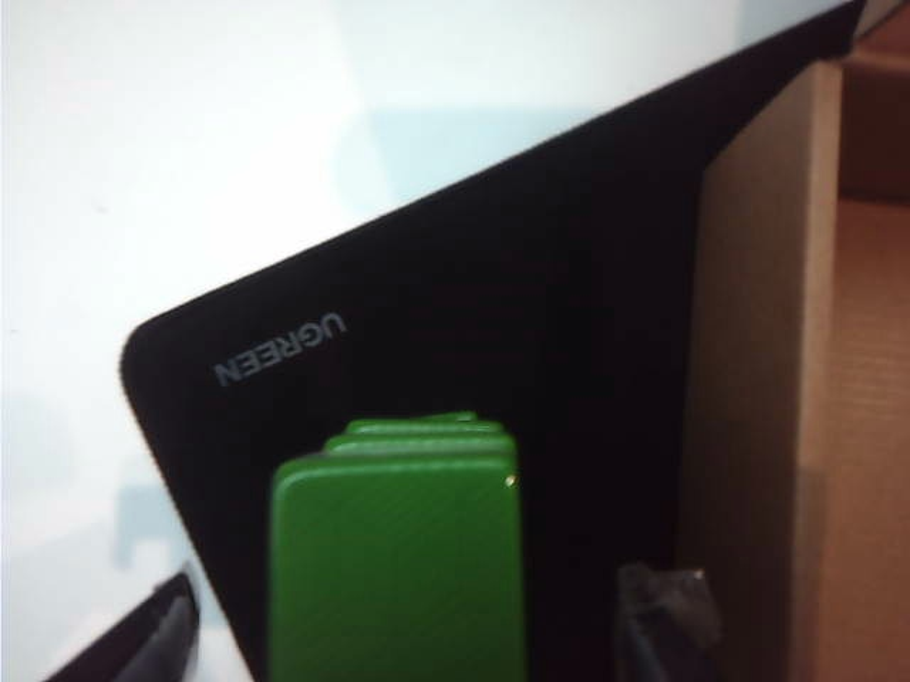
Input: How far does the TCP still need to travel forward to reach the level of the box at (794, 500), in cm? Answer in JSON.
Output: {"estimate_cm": 2.3}
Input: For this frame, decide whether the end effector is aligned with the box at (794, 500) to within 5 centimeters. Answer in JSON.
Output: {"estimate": false}
